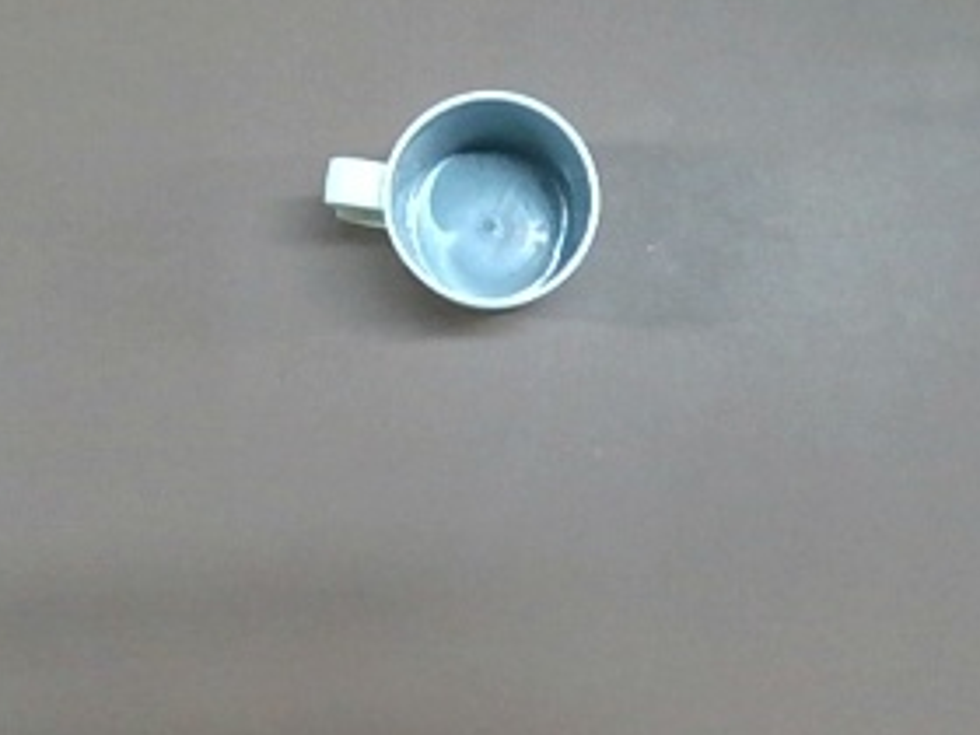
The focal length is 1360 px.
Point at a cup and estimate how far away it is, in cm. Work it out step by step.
Location: (484, 194)
Edge pixels: (408, 132), (575, 265)
Size in the image = √((575 - 408)² + (265 - 132)²) = 213 px
True size ≈ 9.1 cm
Depth = focal length · true size / size in the image = 1360 · 9.1 / 213 = 58.1 cm
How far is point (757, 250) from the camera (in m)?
0.615
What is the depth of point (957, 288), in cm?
61.7
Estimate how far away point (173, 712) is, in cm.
63.9
